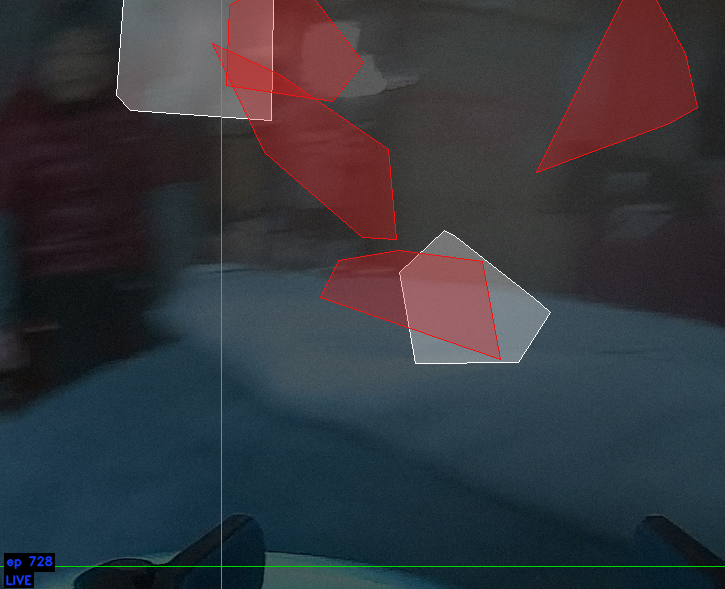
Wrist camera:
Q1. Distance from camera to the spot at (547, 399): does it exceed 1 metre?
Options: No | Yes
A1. No

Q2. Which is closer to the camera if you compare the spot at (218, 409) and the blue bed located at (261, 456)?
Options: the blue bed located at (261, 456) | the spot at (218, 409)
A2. the blue bed located at (261, 456)

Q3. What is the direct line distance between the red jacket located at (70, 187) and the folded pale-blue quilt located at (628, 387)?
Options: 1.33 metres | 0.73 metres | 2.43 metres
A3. 1.33 metres

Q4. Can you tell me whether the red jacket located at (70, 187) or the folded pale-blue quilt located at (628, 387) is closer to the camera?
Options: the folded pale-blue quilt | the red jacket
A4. the folded pale-blue quilt

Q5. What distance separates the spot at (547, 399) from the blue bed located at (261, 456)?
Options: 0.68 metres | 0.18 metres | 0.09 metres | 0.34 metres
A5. 0.34 metres

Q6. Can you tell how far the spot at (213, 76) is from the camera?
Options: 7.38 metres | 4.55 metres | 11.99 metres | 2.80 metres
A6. 2.80 metres

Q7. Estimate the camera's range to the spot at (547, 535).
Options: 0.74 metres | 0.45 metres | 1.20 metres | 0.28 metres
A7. 0.74 metres

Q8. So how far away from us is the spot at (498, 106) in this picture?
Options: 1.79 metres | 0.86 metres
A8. 1.79 metres

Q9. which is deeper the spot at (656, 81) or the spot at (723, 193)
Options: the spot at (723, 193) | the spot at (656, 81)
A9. the spot at (656, 81)

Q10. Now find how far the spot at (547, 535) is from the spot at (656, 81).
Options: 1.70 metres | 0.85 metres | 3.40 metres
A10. 1.70 metres

